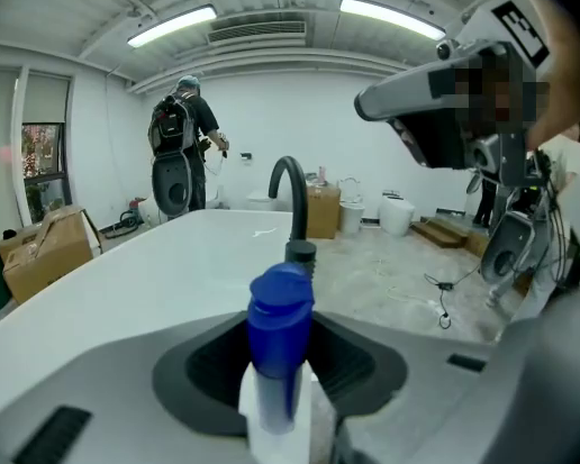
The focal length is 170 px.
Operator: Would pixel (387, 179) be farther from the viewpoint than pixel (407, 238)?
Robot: Yes.
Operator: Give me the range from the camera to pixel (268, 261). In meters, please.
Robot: 1.08 m.
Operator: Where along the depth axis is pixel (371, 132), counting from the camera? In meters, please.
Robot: 2.25 m.
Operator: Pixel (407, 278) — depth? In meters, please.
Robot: 1.30 m.
